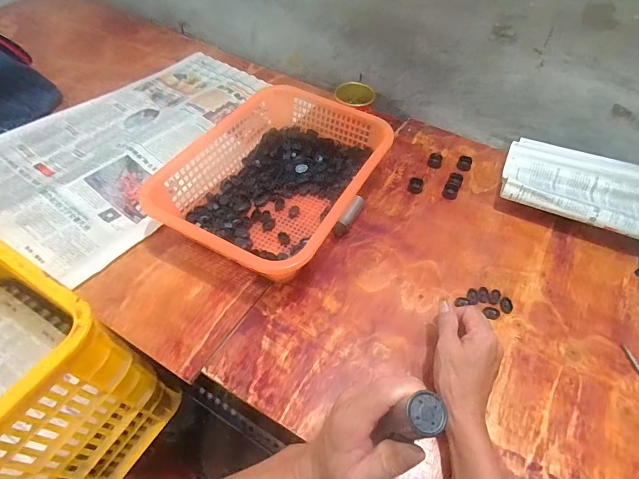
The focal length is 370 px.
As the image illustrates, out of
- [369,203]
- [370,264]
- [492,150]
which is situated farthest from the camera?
[492,150]

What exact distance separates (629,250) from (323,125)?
21.27 inches

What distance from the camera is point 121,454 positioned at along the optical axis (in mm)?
587

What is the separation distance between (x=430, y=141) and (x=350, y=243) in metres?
0.297

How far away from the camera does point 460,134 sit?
0.724 m

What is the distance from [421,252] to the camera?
552mm

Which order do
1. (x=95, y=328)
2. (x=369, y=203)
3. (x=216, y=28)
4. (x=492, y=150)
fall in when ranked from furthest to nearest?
1. (x=216, y=28)
2. (x=492, y=150)
3. (x=369, y=203)
4. (x=95, y=328)

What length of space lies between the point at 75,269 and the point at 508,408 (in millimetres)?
593

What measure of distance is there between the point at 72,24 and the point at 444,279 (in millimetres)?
1075

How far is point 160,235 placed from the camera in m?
0.575

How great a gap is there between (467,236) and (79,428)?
0.571m

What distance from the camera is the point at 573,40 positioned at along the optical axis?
0.512 m

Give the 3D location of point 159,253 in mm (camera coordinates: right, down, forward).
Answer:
(-227, 20, 561)

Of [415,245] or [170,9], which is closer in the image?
[415,245]

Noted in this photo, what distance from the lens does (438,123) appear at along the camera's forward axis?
2.415 feet

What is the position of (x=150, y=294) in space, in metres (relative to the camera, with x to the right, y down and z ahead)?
(-0.224, 0.075, 0.527)

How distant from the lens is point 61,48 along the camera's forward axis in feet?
2.975

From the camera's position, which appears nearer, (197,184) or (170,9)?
(197,184)

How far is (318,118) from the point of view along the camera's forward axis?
67.3cm

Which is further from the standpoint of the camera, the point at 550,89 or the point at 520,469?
the point at 550,89

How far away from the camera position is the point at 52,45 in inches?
35.75

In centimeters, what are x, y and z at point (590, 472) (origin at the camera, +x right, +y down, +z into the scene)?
(29.2, 25.0, 37.3)

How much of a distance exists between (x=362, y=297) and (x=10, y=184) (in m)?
0.589
